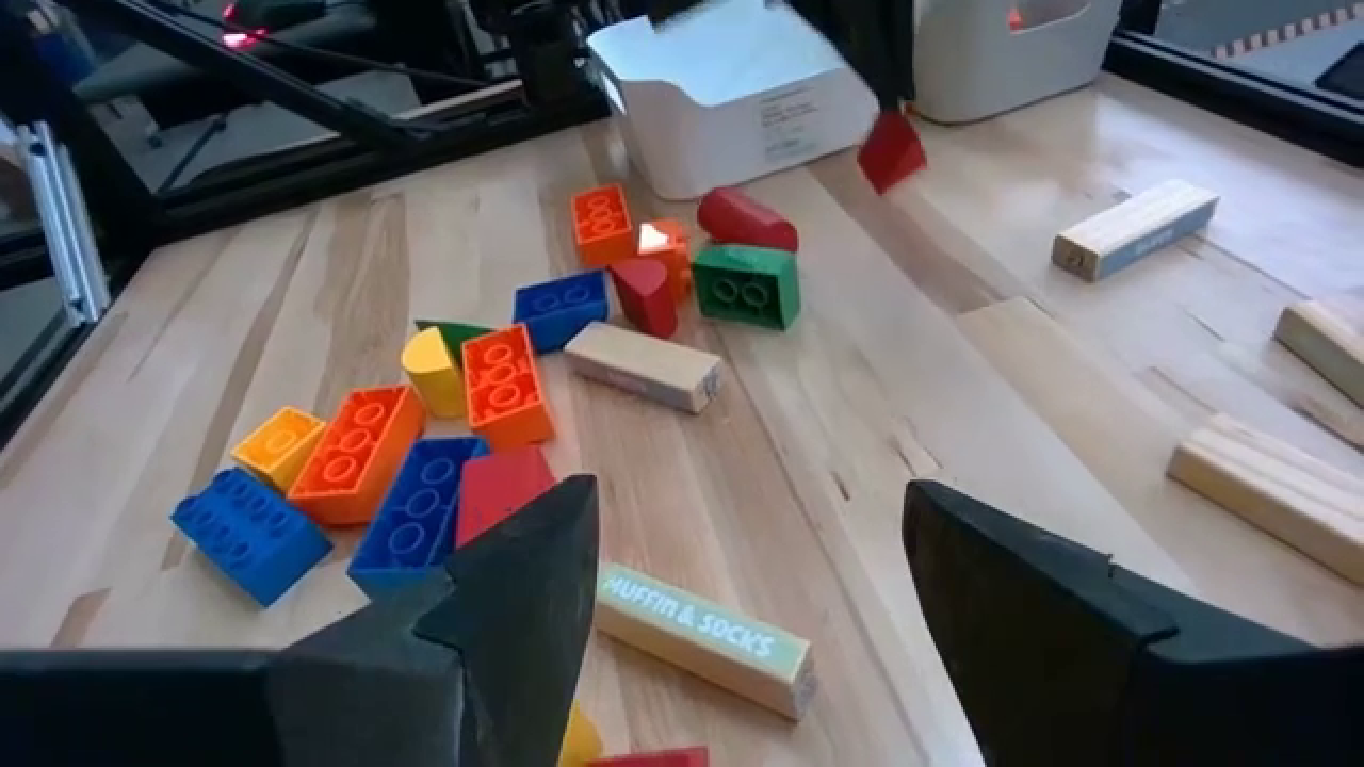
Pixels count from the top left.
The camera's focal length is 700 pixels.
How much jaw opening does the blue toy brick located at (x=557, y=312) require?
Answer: Approximately 45 mm
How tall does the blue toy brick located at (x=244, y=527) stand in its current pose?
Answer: Approximately 24 mm
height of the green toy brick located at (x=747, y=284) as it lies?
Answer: Approximately 32 mm
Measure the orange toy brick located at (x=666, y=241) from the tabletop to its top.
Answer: Approximately 31 mm
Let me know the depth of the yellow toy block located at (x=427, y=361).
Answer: Approximately 317 mm
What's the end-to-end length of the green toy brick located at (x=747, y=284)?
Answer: Approximately 51 mm
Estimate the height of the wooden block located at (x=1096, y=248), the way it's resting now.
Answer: Approximately 15 mm
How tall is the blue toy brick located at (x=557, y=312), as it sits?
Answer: Approximately 22 mm
